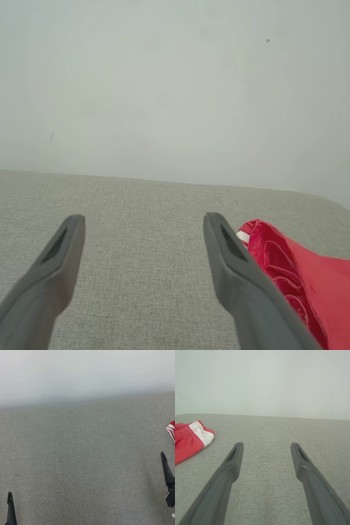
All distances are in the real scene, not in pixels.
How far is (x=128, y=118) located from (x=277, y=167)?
31.5cm

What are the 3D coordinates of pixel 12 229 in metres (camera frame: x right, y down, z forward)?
(-0.165, 0.055, 0.289)

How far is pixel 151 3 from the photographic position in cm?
50.7

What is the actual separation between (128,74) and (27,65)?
17.4cm

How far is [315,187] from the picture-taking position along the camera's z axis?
655 mm

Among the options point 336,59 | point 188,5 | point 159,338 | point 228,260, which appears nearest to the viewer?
point 228,260

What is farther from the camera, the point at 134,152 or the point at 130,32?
the point at 134,152

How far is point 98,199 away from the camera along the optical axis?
1.199ft

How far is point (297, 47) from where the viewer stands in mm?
548

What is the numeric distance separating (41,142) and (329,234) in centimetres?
51.9

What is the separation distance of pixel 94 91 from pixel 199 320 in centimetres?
45.3

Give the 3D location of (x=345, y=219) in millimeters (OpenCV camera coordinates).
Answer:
(247, 65, 441)

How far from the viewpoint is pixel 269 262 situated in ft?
0.831

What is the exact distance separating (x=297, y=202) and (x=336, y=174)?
0.240 metres

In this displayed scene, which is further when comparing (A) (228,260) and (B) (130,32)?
(B) (130,32)

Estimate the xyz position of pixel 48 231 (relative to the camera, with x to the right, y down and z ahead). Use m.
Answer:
(-0.129, 0.057, 0.292)

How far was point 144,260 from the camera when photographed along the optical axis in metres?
0.273

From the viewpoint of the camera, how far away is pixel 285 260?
0.795ft

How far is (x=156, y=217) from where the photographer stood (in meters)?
0.345

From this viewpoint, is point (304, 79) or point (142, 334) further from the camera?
point (304, 79)

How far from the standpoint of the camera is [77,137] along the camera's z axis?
1.908ft

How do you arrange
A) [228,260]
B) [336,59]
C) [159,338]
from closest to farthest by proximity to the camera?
[228,260]
[159,338]
[336,59]

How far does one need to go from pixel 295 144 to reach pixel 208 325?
0.482m
